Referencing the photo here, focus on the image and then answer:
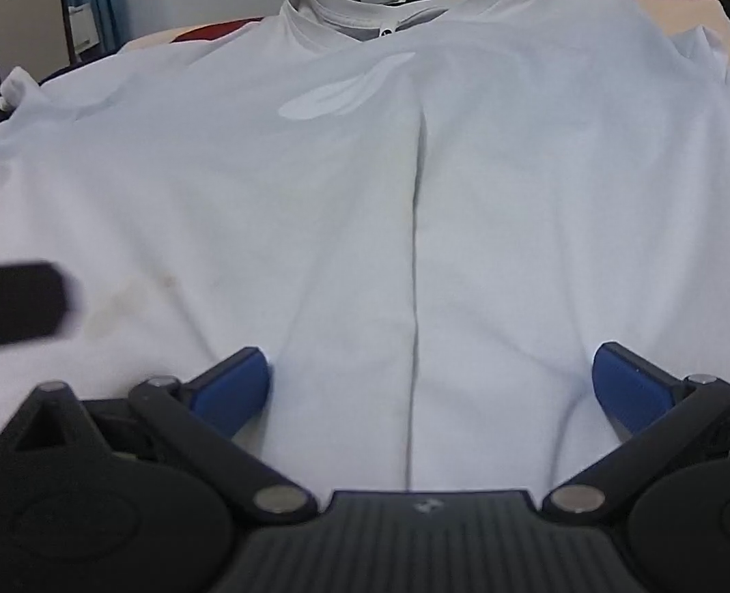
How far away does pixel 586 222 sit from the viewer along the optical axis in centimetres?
17.8

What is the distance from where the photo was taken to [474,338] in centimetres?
14.5

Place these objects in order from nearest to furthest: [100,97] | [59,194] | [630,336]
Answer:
[630,336] < [59,194] < [100,97]

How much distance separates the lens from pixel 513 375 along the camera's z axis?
0.135 metres

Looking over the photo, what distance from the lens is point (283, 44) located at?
0.430 meters

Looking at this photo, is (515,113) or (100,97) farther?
(100,97)

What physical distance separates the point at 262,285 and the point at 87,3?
1877mm

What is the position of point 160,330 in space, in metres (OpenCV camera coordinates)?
(-0.073, 0.014, 0.172)

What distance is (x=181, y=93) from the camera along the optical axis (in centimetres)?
39.2

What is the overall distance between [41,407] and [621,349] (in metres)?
0.133

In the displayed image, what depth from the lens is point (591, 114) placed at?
0.762 ft

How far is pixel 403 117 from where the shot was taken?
23.1 cm

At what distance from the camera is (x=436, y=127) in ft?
0.735

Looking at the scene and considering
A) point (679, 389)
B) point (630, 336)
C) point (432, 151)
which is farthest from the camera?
point (432, 151)

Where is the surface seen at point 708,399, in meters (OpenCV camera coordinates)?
(0.059, 0.020, 0.073)

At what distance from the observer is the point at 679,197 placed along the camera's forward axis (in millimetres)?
171

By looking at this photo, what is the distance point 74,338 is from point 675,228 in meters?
0.233

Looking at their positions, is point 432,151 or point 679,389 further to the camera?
point 432,151

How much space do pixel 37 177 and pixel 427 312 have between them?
30.6cm

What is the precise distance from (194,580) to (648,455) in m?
0.062

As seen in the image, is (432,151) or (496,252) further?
(432,151)

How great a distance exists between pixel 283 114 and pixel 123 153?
4.47 inches

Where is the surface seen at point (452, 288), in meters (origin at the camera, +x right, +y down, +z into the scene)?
(0.027, -0.002, 0.158)
